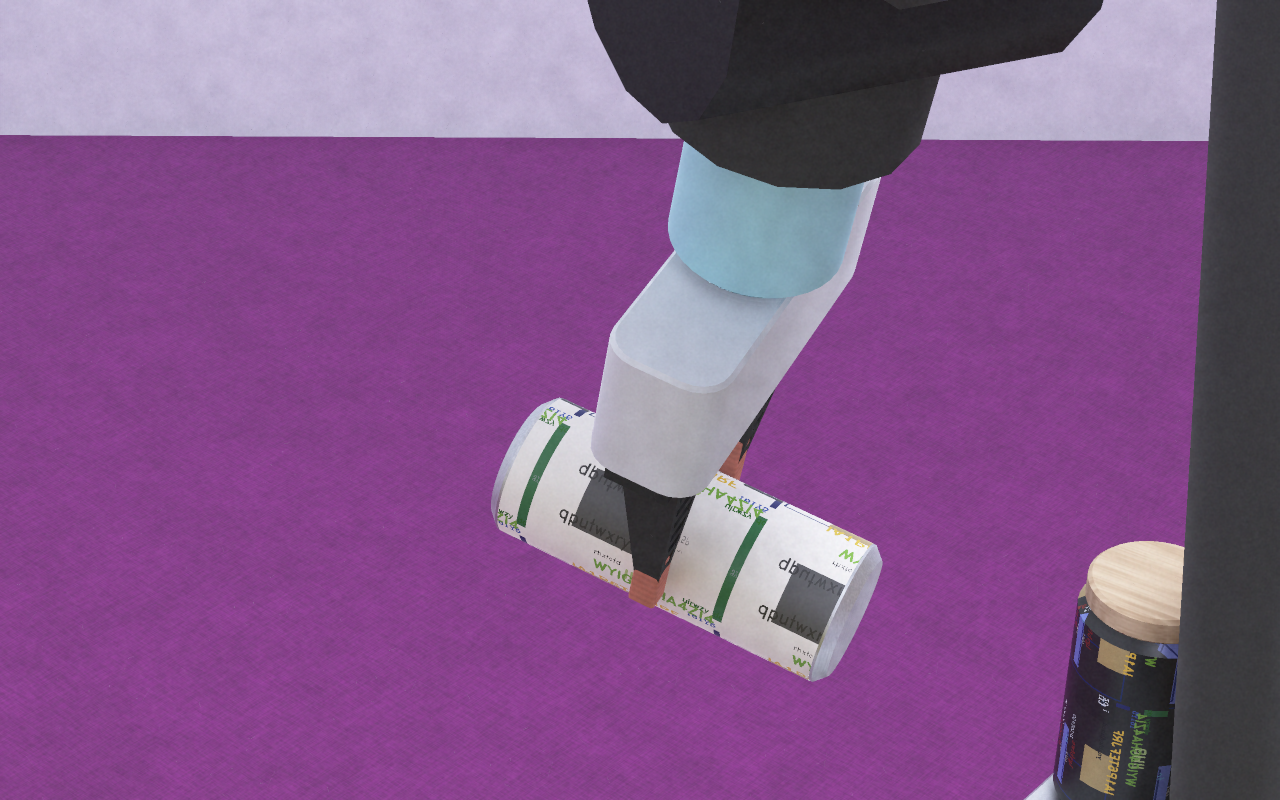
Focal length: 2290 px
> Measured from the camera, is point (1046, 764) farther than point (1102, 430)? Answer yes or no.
No
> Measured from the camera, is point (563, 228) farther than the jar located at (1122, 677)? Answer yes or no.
Yes
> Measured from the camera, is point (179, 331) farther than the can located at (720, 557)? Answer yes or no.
Yes
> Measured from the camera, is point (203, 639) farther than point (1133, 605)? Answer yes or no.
Yes
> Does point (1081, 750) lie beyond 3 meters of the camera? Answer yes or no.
No
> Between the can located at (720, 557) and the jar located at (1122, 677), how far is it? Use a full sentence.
The Euclidean distance from the jar located at (1122, 677) to the can located at (720, 557) measures 0.44 meters.
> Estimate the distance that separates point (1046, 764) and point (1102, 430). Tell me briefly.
The distance from point (1046, 764) to point (1102, 430) is 0.67 meters.
